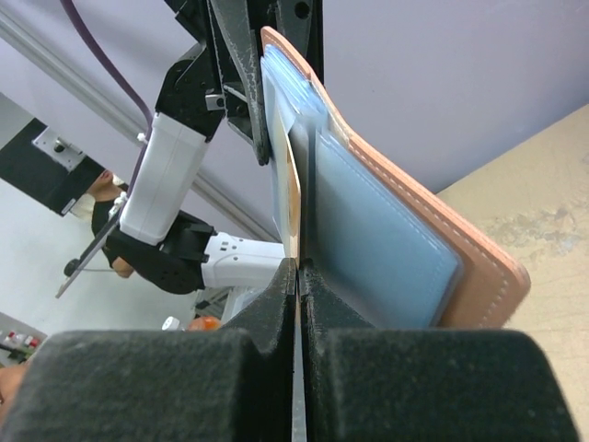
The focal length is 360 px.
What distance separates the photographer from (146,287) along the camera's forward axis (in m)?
2.873

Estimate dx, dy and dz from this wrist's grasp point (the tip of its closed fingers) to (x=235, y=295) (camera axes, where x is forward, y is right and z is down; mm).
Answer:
(879, -185, 181)

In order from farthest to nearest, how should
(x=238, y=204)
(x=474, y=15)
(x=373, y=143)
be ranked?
(x=238, y=204) > (x=373, y=143) > (x=474, y=15)

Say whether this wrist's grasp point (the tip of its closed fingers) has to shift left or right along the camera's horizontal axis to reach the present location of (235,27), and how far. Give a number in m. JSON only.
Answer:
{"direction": "left", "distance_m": 0.033}

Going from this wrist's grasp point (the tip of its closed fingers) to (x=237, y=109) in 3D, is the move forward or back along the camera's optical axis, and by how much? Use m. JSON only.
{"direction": "forward", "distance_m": 0.073}

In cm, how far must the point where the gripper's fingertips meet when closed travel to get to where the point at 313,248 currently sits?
1.0

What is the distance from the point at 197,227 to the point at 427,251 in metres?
0.419

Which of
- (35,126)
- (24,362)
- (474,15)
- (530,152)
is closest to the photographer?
(474,15)

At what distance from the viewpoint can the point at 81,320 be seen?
8.133ft

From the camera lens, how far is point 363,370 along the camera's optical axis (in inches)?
1.26

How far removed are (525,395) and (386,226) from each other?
0.228ft

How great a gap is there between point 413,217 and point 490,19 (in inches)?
23.75

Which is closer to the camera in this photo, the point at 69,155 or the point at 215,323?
the point at 215,323

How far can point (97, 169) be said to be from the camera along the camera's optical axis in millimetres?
1093

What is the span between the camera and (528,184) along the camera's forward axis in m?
0.550

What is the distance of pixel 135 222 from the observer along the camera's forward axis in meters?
0.423

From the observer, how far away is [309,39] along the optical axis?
19.6 cm

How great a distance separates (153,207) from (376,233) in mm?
365

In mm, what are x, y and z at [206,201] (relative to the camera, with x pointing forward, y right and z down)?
(761, -198, -52)

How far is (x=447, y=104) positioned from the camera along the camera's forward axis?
2.044 ft

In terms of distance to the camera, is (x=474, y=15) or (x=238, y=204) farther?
(x=238, y=204)

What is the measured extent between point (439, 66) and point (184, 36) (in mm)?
420

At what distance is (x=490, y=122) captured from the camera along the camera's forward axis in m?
0.632

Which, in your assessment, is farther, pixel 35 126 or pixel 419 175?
pixel 35 126

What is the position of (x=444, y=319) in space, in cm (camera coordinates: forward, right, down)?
(9.1, 3.6, 2.4)

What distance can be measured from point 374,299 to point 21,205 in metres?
3.126

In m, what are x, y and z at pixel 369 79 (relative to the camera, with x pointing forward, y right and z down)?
(0.612, 0.117, -0.249)
